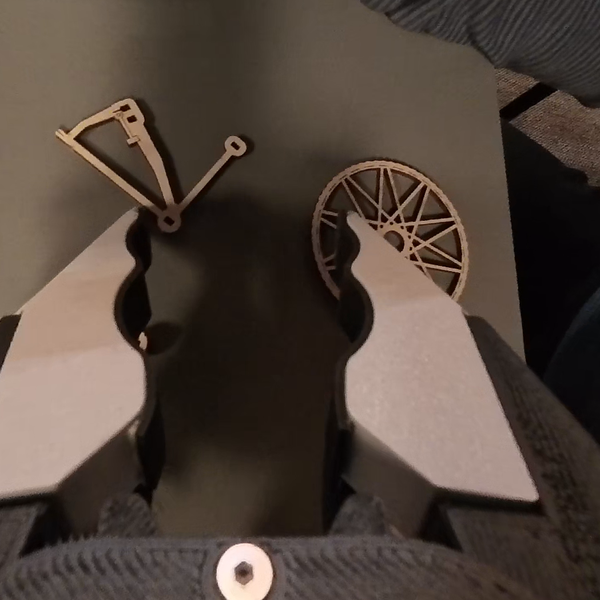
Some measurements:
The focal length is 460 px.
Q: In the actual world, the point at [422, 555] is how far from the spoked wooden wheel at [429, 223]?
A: 14.6 centimeters.
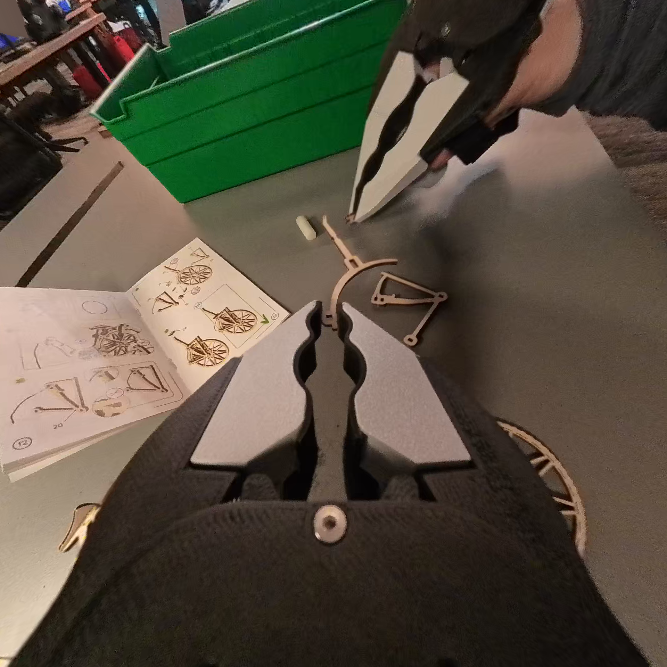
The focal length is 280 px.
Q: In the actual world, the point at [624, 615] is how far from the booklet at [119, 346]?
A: 29.8 centimeters.
